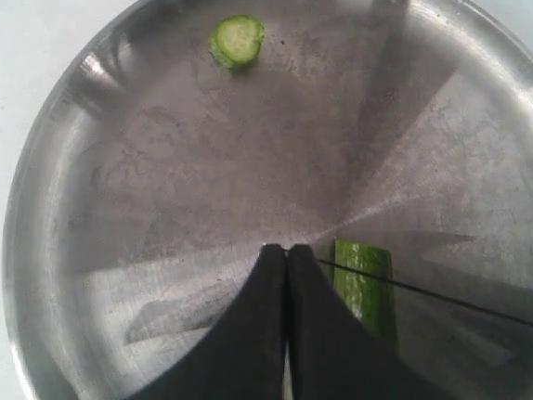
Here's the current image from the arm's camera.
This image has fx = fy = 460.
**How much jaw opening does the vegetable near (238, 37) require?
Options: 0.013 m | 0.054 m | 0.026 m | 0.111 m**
0.026 m

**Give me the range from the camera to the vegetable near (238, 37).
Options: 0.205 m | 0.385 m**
0.205 m

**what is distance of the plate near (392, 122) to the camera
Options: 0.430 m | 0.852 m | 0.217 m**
0.217 m

